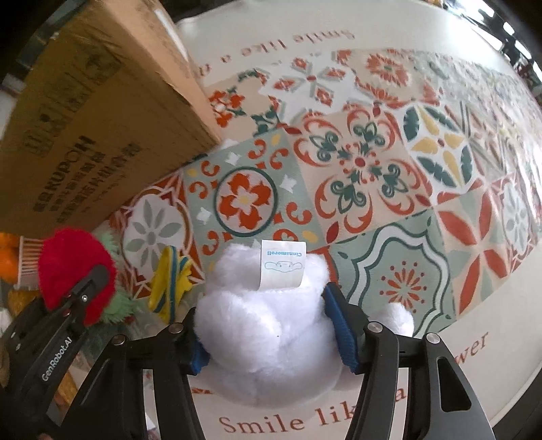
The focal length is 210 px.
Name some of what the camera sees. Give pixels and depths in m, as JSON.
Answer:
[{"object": "white plush toy", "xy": [271, 325], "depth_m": 0.077}]

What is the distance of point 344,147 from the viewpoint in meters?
0.144

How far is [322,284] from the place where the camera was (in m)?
0.106

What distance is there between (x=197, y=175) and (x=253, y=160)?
0.159 feet

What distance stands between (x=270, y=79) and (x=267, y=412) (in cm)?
30.1

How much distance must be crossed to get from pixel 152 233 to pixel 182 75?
0.429 ft

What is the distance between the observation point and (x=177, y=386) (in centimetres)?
4.7

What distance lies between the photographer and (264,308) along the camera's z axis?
0.081 m

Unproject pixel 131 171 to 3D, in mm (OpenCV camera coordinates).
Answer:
(-112, -48, 130)

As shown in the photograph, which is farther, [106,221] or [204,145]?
[106,221]

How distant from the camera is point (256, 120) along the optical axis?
15.8 centimetres

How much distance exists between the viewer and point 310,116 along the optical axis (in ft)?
0.494

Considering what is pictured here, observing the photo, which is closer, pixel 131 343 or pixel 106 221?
pixel 131 343

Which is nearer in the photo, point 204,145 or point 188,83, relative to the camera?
point 188,83

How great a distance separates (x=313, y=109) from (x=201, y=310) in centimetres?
16.6

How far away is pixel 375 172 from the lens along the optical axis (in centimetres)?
13.8

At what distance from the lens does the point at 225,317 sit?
0.073 meters

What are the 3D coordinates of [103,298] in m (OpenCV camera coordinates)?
(-0.131, 0.050, 0.114)
